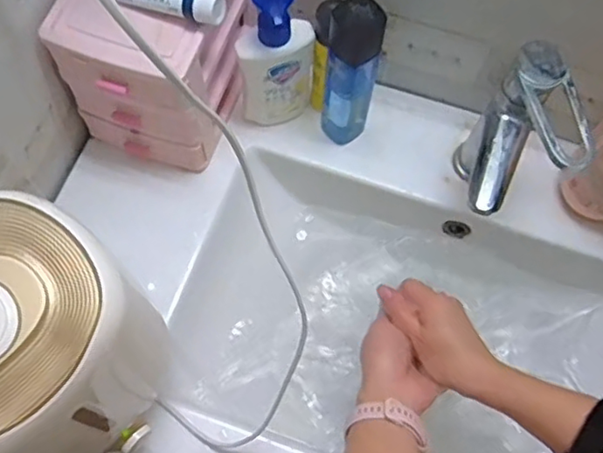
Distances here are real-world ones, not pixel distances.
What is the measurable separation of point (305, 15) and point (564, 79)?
0.261 m

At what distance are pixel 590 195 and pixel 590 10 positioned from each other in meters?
0.167

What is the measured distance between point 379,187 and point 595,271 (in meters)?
0.237

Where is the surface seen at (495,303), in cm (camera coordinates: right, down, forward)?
(21.6, 8.9, 67.4)

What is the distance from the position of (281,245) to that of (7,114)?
1.019ft

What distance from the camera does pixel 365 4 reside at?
1.685 ft

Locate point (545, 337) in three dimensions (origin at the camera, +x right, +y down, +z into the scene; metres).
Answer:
(0.266, 0.123, 0.656)

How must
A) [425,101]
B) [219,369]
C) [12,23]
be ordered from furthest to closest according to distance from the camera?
[425,101]
[219,369]
[12,23]

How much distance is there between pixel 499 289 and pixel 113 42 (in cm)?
46.9

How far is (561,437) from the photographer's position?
44.8 cm

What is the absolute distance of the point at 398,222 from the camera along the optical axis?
0.672 m

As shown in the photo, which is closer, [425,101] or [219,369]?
[219,369]

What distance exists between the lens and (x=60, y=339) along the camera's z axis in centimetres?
33.5

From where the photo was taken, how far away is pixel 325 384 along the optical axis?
63.4 cm

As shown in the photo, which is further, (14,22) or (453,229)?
(453,229)

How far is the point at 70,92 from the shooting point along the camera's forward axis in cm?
59.3

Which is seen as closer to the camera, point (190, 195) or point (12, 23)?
point (12, 23)

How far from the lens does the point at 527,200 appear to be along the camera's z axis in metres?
0.621

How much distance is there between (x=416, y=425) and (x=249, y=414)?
21.4 centimetres

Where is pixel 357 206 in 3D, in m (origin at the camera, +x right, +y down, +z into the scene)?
(0.062, -0.019, 0.676)

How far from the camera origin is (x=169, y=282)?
609 millimetres

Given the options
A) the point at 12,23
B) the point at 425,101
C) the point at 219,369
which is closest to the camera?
the point at 12,23

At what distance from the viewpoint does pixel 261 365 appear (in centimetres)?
63.5
